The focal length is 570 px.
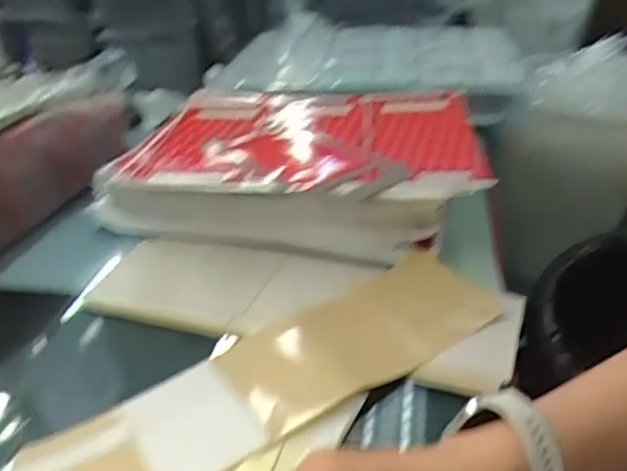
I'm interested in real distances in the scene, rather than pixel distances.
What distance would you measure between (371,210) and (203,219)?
0.171 meters

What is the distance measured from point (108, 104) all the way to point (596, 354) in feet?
2.437

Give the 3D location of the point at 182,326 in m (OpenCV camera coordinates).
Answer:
(-0.103, 0.072, 0.453)

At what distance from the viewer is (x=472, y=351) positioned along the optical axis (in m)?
0.412

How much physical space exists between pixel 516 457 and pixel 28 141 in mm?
516

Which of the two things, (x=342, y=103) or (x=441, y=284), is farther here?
(x=342, y=103)

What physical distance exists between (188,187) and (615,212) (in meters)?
1.486

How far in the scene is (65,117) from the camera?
592 mm

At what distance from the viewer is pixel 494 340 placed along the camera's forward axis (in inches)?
16.23

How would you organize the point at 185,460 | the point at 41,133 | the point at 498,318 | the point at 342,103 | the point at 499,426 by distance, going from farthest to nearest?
the point at 342,103 → the point at 41,133 → the point at 498,318 → the point at 185,460 → the point at 499,426

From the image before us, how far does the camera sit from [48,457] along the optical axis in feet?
1.134

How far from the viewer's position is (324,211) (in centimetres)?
48.0

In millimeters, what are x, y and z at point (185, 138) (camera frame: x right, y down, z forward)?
(-131, -99, 588)

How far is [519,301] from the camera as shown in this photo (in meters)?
0.449

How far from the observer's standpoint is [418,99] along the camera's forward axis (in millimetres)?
631

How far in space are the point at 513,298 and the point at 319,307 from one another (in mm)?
152

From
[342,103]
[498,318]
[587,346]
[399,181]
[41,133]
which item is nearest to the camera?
[498,318]

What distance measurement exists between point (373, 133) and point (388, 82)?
336 millimetres

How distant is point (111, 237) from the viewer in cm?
56.3

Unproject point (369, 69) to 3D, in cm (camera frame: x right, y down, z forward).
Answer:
(7.7, -22.9, 79.0)

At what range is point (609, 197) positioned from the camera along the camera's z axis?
1.587 meters

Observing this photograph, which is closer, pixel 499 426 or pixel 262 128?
pixel 499 426

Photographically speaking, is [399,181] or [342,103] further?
[342,103]
